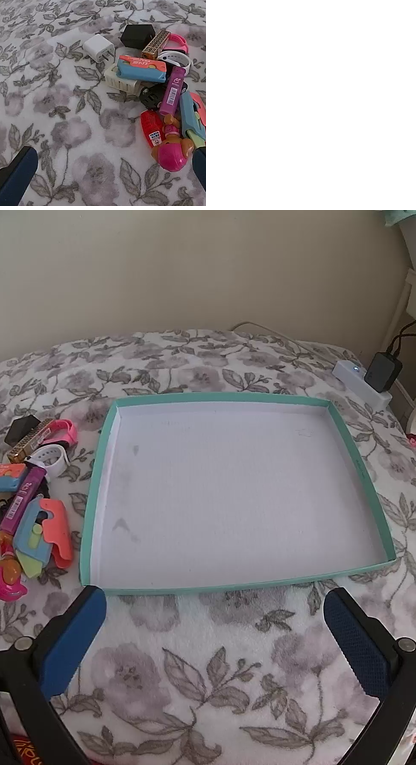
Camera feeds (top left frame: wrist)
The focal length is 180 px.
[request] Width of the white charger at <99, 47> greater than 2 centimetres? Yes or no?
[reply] Yes.
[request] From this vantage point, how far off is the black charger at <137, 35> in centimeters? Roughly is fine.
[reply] Around 30 centimetres.
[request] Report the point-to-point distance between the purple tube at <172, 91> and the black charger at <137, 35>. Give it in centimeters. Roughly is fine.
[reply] Around 13 centimetres.
